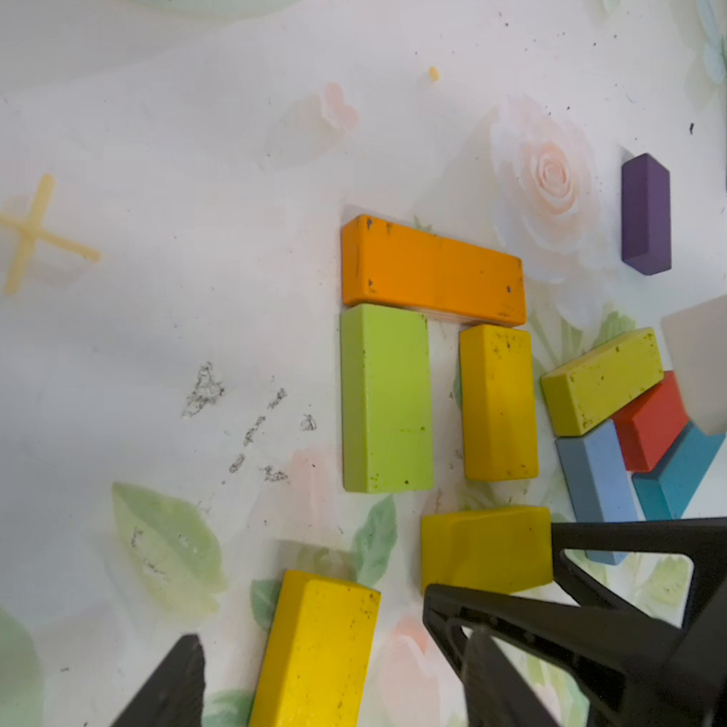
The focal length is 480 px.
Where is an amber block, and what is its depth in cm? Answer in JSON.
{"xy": [497, 404], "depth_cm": 19.3}
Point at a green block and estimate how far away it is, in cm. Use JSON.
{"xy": [385, 400], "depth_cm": 16.3}
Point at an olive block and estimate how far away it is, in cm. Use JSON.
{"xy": [599, 383], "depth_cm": 23.4}
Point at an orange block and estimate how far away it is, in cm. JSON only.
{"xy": [432, 270], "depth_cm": 18.1}
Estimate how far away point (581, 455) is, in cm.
22.6
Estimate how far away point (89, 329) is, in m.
0.130
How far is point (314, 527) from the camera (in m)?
0.160
